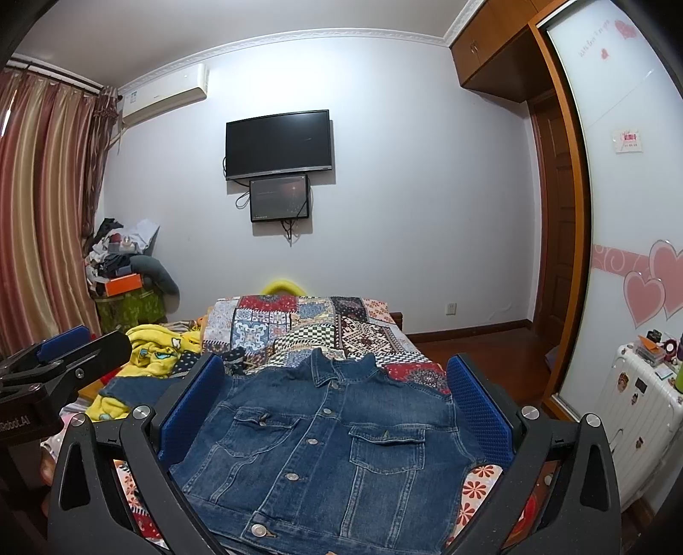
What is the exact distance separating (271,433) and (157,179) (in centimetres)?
195.4

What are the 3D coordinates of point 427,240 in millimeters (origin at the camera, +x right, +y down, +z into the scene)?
(638, -283, 1705)

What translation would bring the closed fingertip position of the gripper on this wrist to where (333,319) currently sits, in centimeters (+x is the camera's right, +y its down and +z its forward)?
(-0.5, 9.6, 79.9)

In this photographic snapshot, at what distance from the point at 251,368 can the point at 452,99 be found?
82.64 inches

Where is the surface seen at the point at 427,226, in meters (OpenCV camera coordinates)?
(0.635, -0.374, 1.683)

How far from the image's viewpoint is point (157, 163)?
1500 mm

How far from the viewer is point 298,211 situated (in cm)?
156.9

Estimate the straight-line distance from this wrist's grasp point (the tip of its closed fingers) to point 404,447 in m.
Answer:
0.339

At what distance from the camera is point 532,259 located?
1.755 metres

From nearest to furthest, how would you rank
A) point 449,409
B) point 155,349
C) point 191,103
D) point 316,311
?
point 449,409 → point 155,349 → point 316,311 → point 191,103

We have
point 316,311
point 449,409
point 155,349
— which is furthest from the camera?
point 316,311

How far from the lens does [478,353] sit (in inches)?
63.34

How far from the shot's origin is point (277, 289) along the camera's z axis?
1728 millimetres

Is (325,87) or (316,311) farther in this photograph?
(325,87)

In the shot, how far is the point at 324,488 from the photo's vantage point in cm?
24.3

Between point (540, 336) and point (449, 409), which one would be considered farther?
point (540, 336)

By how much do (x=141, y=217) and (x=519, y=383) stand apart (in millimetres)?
2822

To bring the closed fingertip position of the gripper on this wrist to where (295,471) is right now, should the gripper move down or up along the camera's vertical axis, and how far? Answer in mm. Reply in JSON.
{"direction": "down", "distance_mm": 206}

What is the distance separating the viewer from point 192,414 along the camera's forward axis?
7.5cm

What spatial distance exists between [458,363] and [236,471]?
33.1 centimetres

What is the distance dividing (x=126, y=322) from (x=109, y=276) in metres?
0.335

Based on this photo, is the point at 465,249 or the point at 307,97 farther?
the point at 465,249

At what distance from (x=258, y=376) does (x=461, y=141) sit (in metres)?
1.912

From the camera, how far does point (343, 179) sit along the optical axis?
159.9 centimetres

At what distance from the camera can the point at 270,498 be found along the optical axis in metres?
0.216

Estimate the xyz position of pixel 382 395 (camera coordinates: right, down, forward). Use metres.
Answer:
(0.102, 0.241, 0.518)

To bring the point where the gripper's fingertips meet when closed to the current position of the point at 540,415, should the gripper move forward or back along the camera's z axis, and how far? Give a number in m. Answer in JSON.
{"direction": "back", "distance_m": 0.072}
